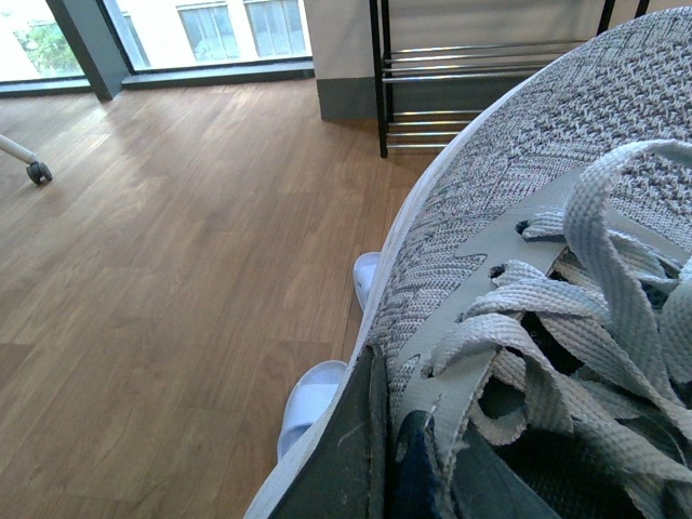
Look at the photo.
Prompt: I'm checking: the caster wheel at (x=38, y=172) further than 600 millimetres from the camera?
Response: Yes.

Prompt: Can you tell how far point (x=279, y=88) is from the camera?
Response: 1553 millimetres.

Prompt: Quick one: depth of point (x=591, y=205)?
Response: 75 millimetres.

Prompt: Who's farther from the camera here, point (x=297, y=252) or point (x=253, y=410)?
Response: Point (x=297, y=252).

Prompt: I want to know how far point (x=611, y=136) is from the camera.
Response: 123 millimetres.

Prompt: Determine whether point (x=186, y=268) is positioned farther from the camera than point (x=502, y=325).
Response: Yes.

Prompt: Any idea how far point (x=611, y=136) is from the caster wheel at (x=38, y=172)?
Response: 1442 millimetres.

